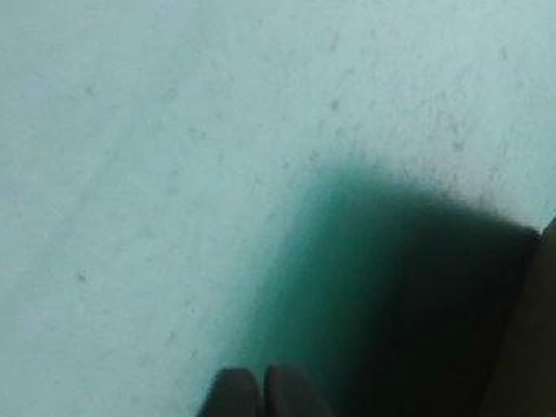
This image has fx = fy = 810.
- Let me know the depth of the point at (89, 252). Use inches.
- 8.9 in
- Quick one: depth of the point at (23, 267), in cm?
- 21.2 cm
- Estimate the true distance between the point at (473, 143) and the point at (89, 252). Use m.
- 0.195 m
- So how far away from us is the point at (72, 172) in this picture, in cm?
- 22.3 cm
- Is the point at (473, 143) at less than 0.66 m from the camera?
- Yep
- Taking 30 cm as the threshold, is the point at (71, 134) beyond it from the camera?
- Nope
